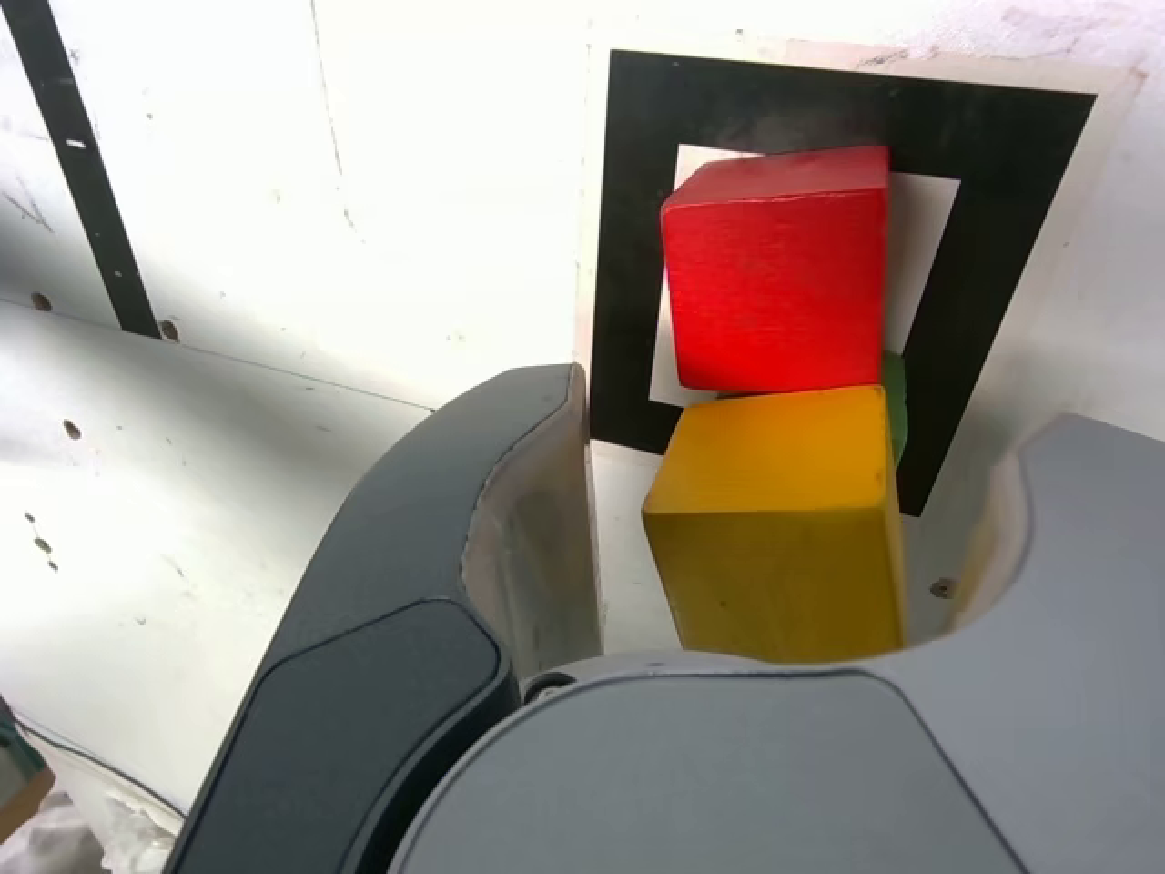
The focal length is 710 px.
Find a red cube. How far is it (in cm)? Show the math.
Position in the image: (778, 272)
Edge pixels: (665, 270), (885, 270)
Size in pixels = 885 - 665 = 220 px
Actual size ≈ 4.0 cm
Distance from the camera = focal length * actual size / size in pixels = 710 * 4.0 / 220 = 12.9 cm
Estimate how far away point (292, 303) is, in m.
0.23
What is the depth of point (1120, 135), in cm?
13.6
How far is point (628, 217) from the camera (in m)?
0.18
